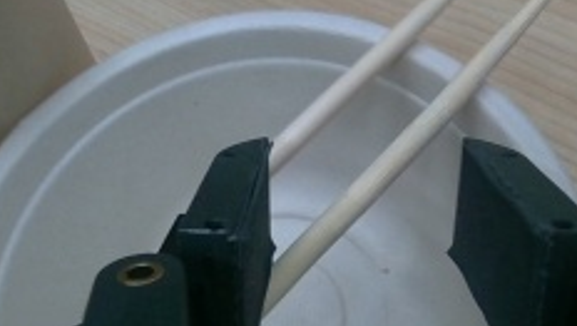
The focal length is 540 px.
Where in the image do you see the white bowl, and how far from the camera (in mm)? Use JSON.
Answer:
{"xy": [103, 185], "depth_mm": 135}

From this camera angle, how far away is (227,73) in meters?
0.14

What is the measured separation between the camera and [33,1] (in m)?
0.12

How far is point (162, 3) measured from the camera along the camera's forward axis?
20.6cm

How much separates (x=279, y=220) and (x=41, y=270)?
0.207 ft

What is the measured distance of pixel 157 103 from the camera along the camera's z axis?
0.441ft

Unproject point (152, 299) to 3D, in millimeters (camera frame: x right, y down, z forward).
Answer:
(-16, 16, 65)

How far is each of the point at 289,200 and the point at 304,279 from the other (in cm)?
2.3

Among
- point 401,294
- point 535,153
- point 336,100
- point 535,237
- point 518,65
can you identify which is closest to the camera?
point 535,237

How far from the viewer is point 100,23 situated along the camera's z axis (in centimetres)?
20.6

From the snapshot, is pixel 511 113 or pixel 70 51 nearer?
pixel 511 113

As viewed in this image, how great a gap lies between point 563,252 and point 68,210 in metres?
0.11

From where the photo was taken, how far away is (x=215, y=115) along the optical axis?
14.1cm

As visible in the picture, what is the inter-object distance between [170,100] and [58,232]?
1.58 inches

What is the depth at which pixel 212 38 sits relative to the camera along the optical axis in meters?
0.13

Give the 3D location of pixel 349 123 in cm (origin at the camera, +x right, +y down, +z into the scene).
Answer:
(1.7, -1.1, 14.6)

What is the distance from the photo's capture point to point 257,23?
0.13 metres
